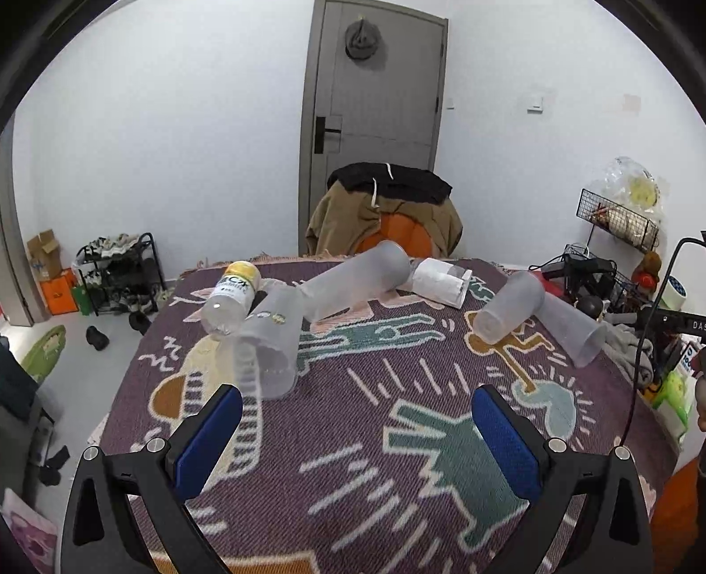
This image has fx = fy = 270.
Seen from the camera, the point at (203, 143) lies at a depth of 128.8 cm.
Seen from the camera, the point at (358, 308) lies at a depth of 43.4 cm.
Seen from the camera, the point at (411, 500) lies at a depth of 18.2 cm.
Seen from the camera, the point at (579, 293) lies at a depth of 47.2 cm.
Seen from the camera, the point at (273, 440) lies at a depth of 22.7 cm.
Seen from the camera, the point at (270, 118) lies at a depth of 133.0 cm.
